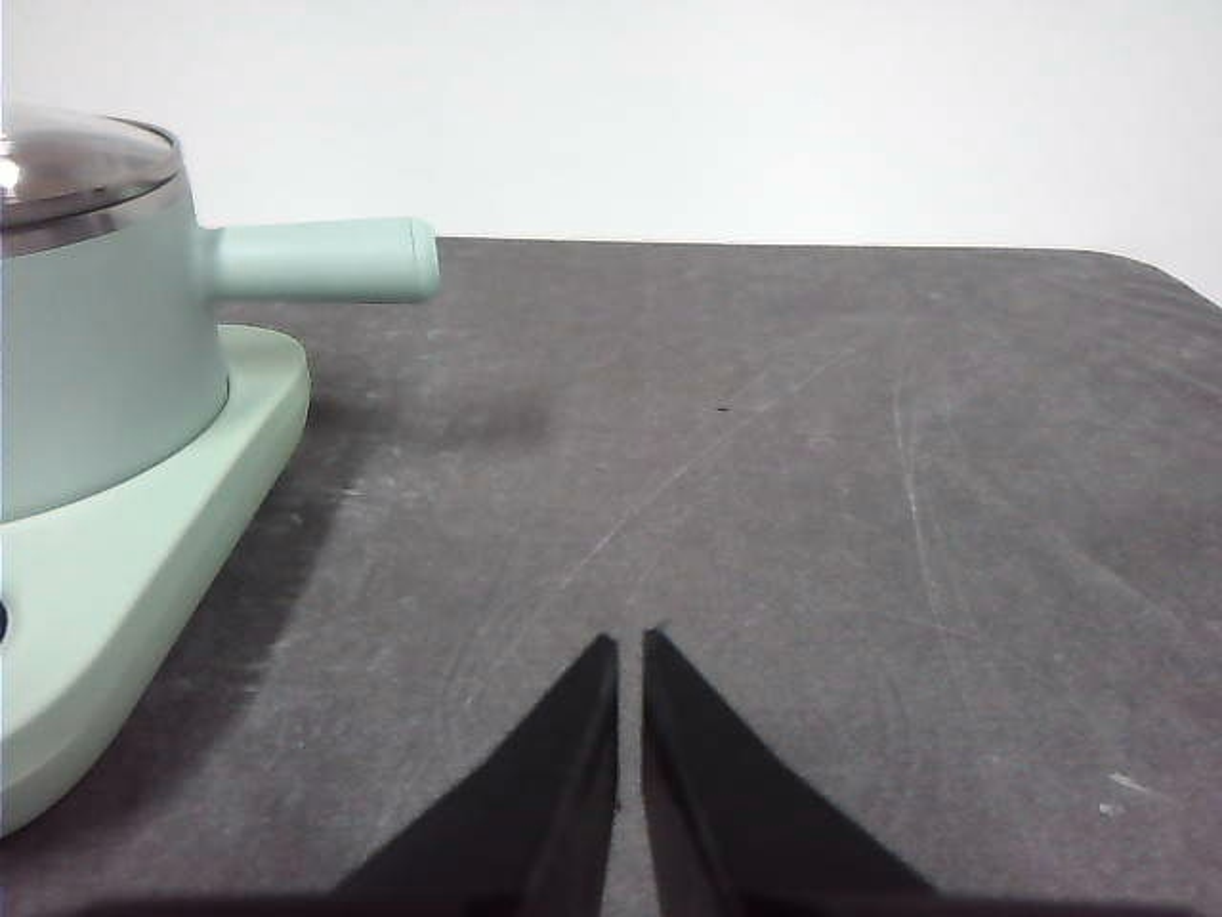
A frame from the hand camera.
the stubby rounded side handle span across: 2.9cm
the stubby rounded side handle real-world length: 7.8cm
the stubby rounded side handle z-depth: 31.0cm
